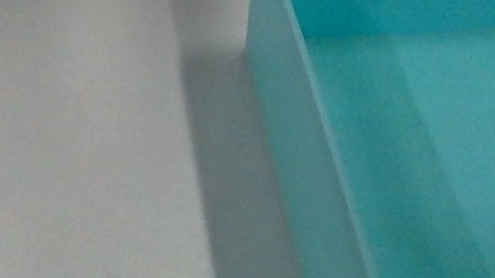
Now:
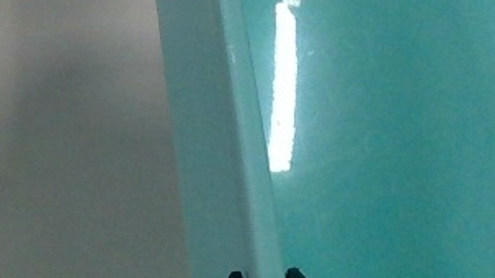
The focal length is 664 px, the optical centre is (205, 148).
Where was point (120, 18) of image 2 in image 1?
[234, 45]
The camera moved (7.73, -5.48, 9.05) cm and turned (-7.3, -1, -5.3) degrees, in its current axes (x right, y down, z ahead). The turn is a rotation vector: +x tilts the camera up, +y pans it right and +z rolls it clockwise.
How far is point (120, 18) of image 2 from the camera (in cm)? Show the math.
Match in image 1: (234, 45)
Lens distortion: small
With the camera's turn undone = (234, 45) rotated by (7.3, 1, 5.3) degrees = (260, -40)
Shift in x = 260 - 120 = 140 px
Pixels from centre = 260 - 205 = 55 px
Depth = (focal length * move right - pixels from centre * move ahead) / shift = (664 * 7.73 - 55 * 9.05) / 140 = (5132.72 - 497.75) / 140 = 4634.97 / 140 = 33.1 cm
